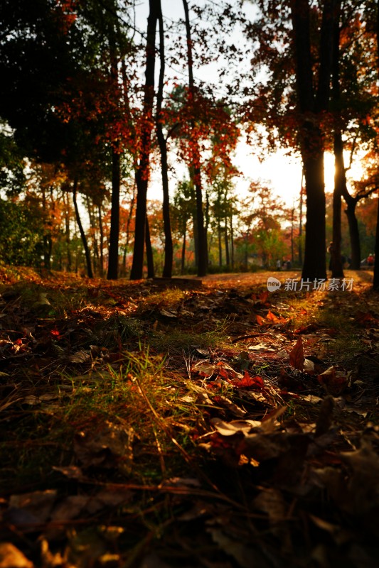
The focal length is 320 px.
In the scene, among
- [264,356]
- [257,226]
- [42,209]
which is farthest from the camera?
[257,226]

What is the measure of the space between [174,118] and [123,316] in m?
6.34

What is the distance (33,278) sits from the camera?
617 centimetres

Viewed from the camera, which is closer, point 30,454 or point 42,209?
point 30,454

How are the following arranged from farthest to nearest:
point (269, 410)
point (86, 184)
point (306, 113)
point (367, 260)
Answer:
point (367, 260), point (86, 184), point (306, 113), point (269, 410)

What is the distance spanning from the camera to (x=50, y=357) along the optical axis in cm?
192

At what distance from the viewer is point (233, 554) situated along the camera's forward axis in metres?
0.65

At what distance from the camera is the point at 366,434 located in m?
1.09

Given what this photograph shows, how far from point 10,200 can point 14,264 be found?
3.55 m

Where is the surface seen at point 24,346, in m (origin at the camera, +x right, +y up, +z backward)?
(-1.09, -0.41, -2.13)

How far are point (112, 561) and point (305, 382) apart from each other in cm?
142

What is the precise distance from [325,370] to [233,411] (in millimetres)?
969

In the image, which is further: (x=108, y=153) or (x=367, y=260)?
(x=367, y=260)

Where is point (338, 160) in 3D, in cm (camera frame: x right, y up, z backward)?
(600, 495, -1295)

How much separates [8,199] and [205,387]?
11249 millimetres

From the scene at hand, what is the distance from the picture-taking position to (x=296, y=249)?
186 ft

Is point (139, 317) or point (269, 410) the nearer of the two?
point (269, 410)

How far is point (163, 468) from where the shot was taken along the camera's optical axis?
94cm

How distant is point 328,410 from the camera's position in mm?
1026

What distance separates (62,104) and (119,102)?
6.04 ft

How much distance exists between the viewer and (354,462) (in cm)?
80

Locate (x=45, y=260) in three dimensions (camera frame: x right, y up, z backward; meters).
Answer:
(-8.76, 1.40, -19.58)

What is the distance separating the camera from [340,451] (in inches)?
42.9
